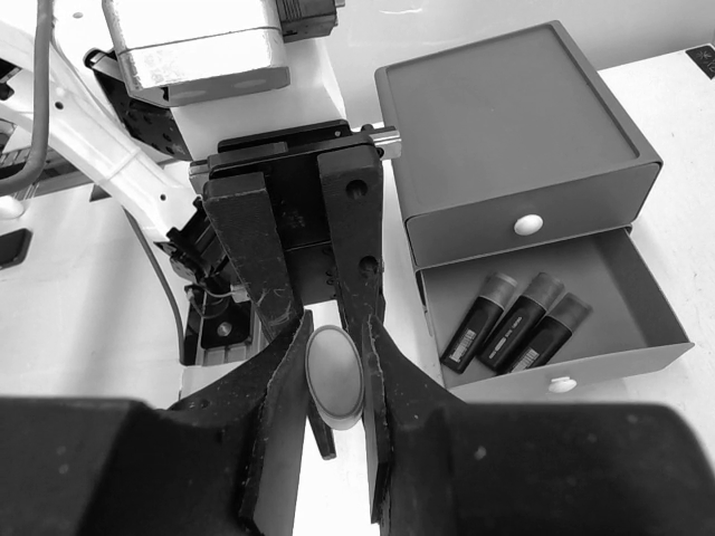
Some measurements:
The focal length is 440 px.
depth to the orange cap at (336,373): 11.6 cm
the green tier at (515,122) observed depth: 35.7 cm
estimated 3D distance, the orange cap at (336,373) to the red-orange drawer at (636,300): 36.8 cm
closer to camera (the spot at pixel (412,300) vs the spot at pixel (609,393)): The spot at pixel (609,393)
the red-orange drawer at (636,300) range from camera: 38.4 cm
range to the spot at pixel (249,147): 15.8 cm
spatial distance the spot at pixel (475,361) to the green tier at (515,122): 21.4 cm
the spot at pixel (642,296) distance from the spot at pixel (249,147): 36.3 cm
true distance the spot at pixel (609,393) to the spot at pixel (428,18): 56.4 cm
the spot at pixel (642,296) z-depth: 37.3 cm
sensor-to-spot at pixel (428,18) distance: 64.7 cm
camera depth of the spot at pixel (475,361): 40.9 cm
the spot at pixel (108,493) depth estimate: 3.0 cm
